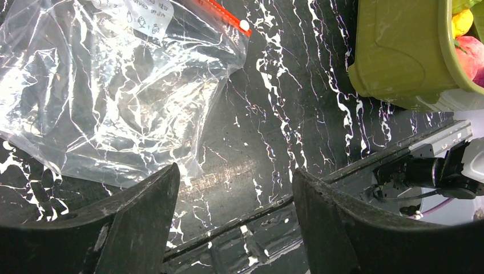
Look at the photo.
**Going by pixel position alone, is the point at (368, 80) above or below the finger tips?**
above

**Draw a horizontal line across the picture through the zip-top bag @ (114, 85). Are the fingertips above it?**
no

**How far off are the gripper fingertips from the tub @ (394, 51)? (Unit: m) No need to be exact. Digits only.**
0.35

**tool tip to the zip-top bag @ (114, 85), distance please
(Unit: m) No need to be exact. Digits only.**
0.21

